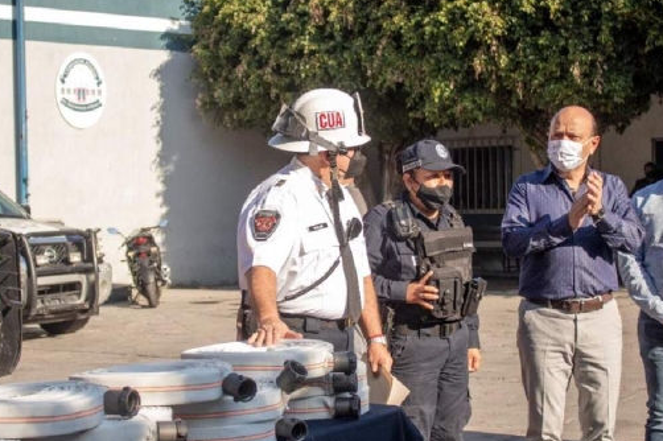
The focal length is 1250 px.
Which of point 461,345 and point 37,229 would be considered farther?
point 37,229

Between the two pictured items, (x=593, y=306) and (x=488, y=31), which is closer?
(x=593, y=306)

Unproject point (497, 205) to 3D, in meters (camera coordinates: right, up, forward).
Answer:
(2.97, 0.27, 22.40)

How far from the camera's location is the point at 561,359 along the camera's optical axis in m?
5.92

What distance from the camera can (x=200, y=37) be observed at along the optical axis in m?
21.5

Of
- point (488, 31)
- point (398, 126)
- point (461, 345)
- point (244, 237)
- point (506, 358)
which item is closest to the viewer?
point (244, 237)

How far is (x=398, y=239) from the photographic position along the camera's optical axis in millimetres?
6036

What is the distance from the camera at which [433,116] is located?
18.0 metres

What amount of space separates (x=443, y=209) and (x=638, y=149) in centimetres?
1546

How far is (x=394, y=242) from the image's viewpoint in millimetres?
6048

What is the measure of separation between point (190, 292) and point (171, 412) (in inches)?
692

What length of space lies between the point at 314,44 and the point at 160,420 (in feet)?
51.7

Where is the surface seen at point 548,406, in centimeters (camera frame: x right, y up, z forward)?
(103, -88, 592)

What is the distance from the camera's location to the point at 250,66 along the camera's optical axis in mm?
20107

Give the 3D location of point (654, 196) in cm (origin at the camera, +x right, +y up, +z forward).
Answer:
(165, 12, 638)

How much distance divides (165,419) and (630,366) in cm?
861

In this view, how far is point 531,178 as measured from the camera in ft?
19.9

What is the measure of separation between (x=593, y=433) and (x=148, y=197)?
649 inches

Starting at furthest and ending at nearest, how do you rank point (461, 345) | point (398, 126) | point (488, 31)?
point (398, 126)
point (488, 31)
point (461, 345)

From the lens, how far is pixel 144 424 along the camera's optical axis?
3448 mm

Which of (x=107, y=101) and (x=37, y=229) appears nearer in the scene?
(x=37, y=229)

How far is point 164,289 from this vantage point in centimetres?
2143

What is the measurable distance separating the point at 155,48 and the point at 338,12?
4.41 metres
